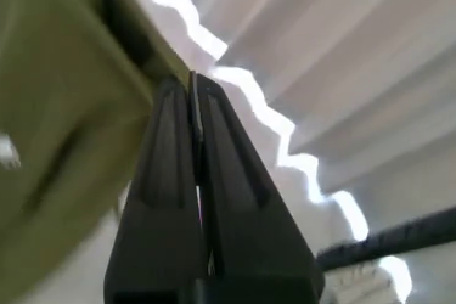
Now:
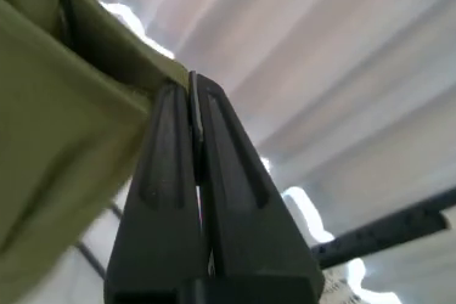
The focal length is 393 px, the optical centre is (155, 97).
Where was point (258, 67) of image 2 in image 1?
[312, 66]
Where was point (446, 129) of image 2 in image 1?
out of view
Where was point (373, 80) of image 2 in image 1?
[436, 88]
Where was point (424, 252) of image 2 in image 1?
out of view
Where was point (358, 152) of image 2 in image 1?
[411, 162]
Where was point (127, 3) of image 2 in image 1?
out of view
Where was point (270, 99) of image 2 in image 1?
[322, 99]
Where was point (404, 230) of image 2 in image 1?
out of view
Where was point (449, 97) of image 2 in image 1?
out of view
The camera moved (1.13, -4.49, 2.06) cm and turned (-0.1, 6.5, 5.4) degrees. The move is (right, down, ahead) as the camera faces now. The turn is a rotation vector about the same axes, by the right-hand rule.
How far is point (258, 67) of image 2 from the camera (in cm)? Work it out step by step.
Same point in image 1: (312, 66)
Lens distortion: small
With the camera's turn undone = (312, 66) rotated by (0.1, -6.5, -5.4) degrees = (259, 54)
Disparity in y = 54 - 67 = -13 px
Pixels from centre = 54 - 97 = -43 px
Depth = (focal length * move down - pixels from centre * move ahead) / disparity = (393 * (-4.49) - (-43) * 2.06) / (-13) = (-1764.57 - (-88.58)) / (-13) = -1675.99 / (-13) = 128.9 cm
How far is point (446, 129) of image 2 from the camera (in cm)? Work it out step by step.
Same point in image 1: out of view, so can't triangulate
Depth by eye ≈ 102.7 cm
